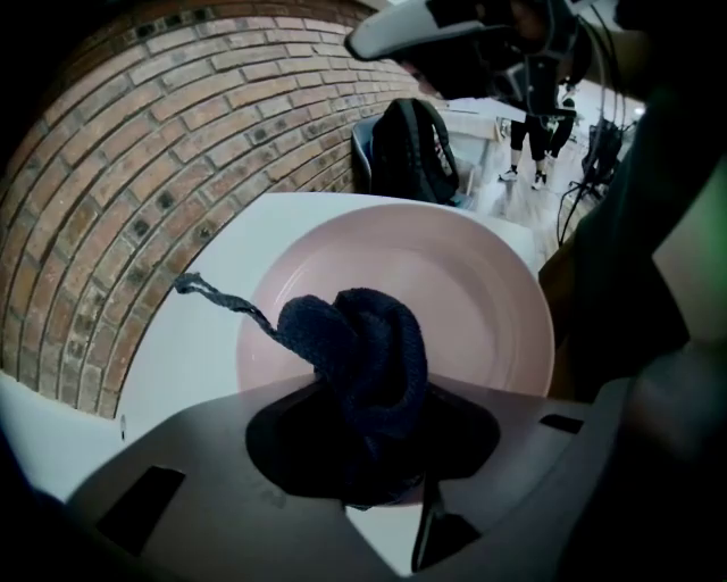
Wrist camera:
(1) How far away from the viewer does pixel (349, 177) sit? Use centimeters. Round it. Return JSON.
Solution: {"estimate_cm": 69}
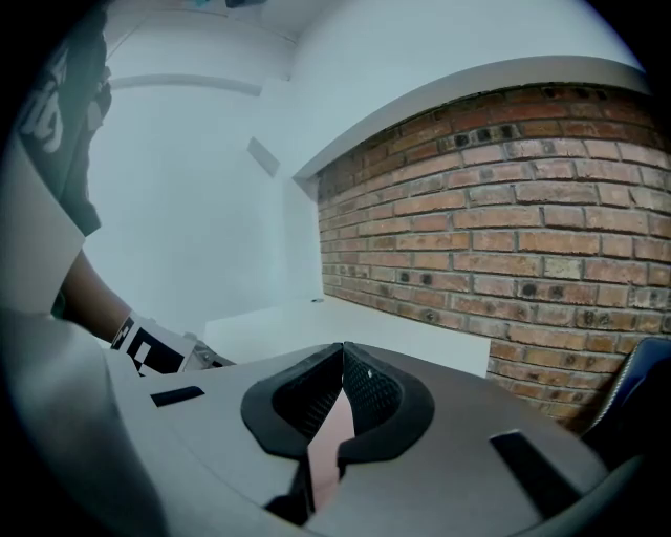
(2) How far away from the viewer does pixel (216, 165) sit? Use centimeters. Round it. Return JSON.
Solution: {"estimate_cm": 61}
